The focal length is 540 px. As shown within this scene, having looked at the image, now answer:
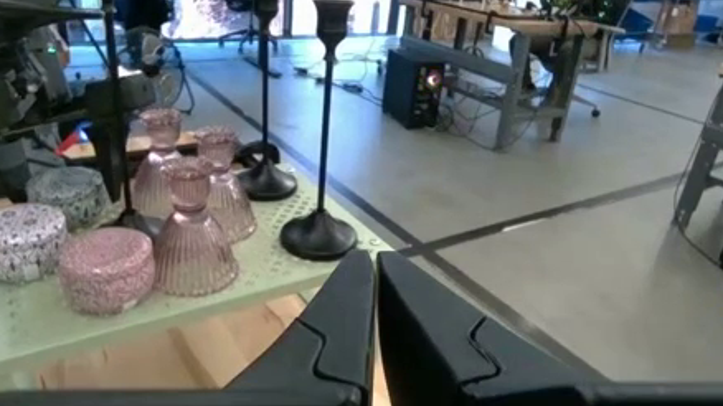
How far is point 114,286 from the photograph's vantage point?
34.8 centimetres

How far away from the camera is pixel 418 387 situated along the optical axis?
3.04 inches

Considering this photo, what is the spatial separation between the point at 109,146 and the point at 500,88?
366.0cm

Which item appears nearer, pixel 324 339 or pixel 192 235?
pixel 324 339

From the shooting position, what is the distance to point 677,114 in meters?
4.458

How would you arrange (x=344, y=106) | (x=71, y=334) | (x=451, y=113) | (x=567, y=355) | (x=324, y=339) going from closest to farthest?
(x=324, y=339)
(x=71, y=334)
(x=567, y=355)
(x=451, y=113)
(x=344, y=106)

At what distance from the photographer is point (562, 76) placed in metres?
3.591

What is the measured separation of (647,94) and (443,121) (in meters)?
2.215

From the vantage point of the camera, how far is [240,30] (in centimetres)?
516.5

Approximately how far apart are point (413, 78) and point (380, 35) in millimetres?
1779

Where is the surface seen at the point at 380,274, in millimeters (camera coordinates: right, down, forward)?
(3, 12, 93)

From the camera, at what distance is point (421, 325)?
7.4cm

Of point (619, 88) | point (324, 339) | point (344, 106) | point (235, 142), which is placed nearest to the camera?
point (324, 339)

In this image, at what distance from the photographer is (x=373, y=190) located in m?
2.872

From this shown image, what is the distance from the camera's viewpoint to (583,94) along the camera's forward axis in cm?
493.0

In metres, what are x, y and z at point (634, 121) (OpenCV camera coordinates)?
(2.163, -0.651, 4.337)

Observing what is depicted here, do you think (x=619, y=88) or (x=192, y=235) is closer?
(x=192, y=235)

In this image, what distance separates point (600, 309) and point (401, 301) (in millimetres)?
2249

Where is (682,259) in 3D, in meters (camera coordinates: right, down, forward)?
(1.458, 0.258, 2.509)

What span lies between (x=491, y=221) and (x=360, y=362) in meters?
2.671

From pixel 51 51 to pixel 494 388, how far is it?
0.471m

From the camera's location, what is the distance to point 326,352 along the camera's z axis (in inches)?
2.59

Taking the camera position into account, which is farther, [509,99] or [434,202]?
[509,99]
